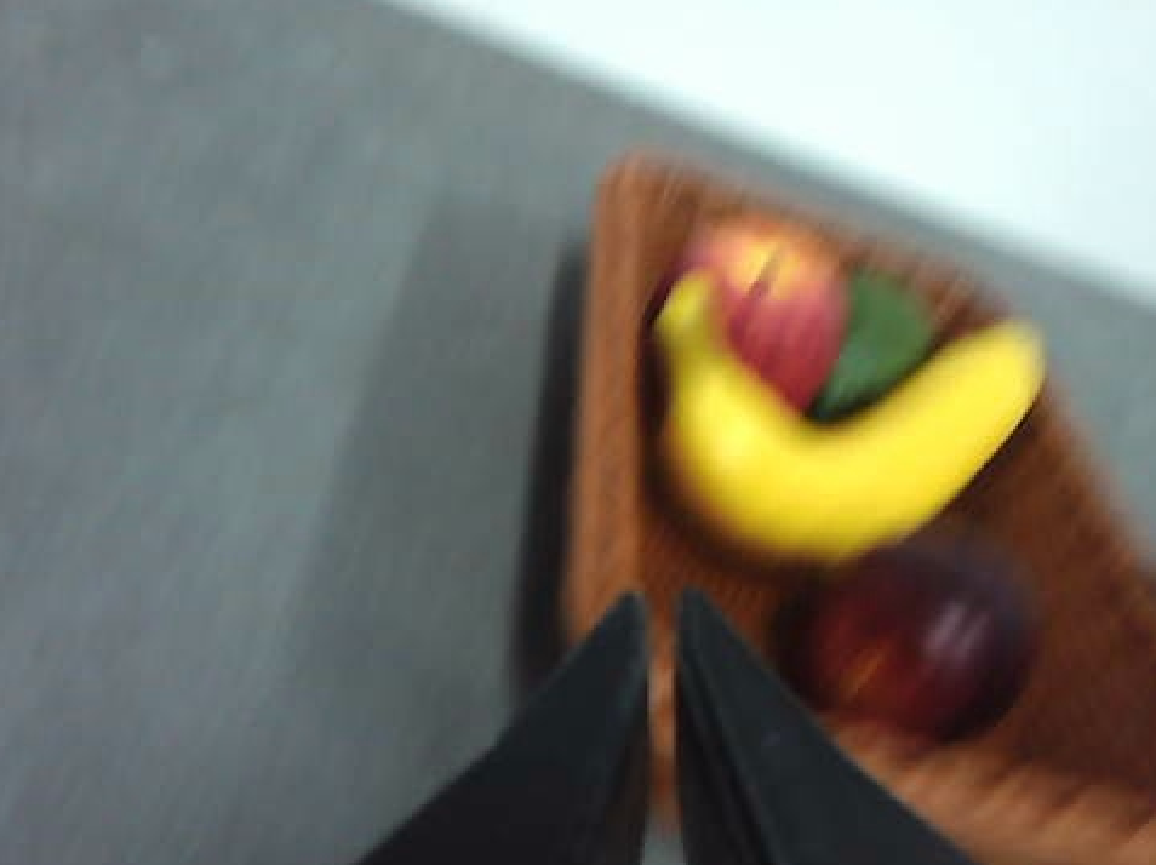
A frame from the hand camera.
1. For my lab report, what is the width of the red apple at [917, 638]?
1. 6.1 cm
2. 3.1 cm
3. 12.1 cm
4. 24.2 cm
1. 6.1 cm
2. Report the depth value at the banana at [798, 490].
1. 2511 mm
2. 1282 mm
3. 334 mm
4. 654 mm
3. 334 mm
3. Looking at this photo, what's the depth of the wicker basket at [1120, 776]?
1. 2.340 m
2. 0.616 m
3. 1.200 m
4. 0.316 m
4. 0.316 m
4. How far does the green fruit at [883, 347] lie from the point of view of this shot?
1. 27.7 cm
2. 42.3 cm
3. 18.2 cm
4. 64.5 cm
2. 42.3 cm
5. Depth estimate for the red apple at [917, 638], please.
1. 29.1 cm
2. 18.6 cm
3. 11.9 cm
1. 29.1 cm
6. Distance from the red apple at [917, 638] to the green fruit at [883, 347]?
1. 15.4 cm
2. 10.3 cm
1. 15.4 cm
